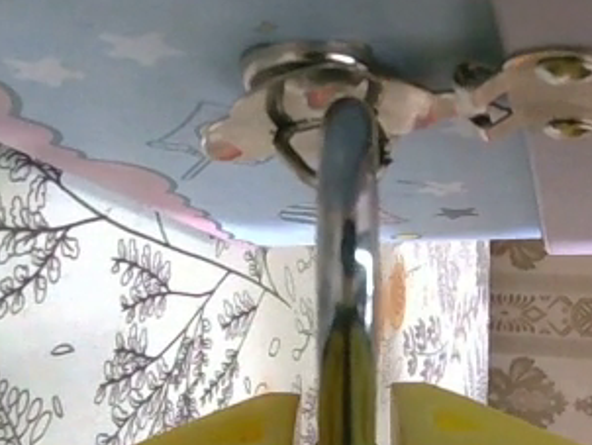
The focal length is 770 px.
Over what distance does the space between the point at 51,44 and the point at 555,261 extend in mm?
616

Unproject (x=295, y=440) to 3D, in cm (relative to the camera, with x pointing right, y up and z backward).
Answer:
(0.0, -2.2, -8.1)

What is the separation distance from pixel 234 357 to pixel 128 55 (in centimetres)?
10.9

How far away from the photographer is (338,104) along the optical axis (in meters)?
0.071

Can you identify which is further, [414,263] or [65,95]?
[414,263]

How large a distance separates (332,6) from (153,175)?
0.174 feet

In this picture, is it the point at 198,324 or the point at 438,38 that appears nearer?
the point at 438,38

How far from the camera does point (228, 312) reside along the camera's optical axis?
0.549ft

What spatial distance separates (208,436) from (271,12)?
0.144 feet

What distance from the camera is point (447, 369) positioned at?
0.425m

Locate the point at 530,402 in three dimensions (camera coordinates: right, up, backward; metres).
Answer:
(0.193, -0.148, -0.635)

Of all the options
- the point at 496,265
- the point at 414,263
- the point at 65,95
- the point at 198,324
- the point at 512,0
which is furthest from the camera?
the point at 496,265

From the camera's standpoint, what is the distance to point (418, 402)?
0.086 metres

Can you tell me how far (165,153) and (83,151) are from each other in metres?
0.010

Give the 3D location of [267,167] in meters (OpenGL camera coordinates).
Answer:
(-0.004, 0.007, -0.101)

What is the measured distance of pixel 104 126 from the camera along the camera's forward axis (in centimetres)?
9.0

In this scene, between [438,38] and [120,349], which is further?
[120,349]

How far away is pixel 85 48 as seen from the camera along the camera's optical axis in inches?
2.77

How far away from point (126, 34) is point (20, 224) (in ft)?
0.157

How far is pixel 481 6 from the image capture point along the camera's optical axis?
0.195ft

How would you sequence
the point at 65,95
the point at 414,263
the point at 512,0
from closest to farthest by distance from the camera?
1. the point at 512,0
2. the point at 65,95
3. the point at 414,263

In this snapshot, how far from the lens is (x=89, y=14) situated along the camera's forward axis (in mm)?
65

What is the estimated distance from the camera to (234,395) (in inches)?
6.77
